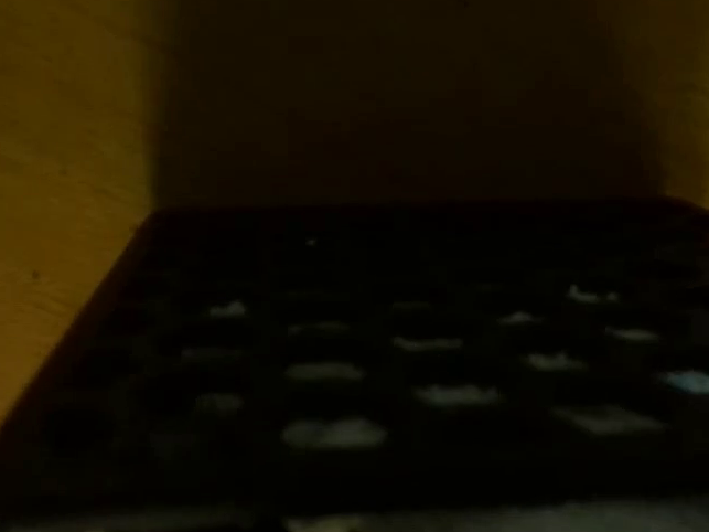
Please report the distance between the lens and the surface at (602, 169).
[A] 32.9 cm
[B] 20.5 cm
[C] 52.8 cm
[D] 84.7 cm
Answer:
[B]
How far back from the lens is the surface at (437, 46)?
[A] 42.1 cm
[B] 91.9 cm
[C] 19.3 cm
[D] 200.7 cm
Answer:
[C]
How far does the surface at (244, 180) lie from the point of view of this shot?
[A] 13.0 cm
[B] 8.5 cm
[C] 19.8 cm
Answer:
[C]
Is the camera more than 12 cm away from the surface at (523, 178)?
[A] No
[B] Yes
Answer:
[B]
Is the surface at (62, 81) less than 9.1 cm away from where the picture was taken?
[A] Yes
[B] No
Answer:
[B]
